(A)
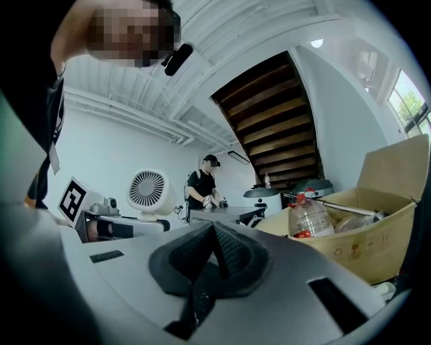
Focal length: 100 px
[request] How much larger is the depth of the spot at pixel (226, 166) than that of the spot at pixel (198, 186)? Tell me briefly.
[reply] It's 1.92 meters deeper.
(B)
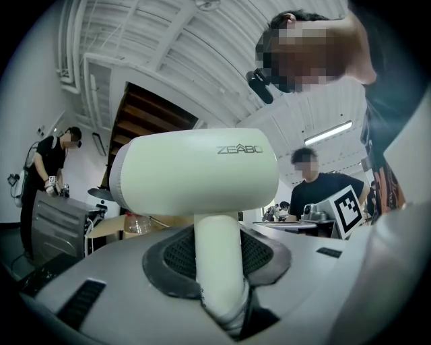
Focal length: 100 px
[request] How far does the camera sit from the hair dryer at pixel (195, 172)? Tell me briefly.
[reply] The depth is 0.07 meters.
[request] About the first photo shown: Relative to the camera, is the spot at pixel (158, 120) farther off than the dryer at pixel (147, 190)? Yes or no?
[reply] Yes
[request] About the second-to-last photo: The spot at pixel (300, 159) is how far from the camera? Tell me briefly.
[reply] Looks like 1.64 meters.
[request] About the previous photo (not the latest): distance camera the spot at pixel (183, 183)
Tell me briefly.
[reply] Its depth is about 2.29 meters.
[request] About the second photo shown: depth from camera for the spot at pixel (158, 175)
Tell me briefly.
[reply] I'd say 0.07 meters.
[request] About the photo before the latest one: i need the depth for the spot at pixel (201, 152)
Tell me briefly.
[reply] Roughly 2.89 meters from the viewpoint.
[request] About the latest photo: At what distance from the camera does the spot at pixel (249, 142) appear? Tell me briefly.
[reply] Depth: 0.07 meters.
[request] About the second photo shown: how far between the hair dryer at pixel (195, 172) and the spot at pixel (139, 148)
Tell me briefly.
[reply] Best guess: 0.05 meters.
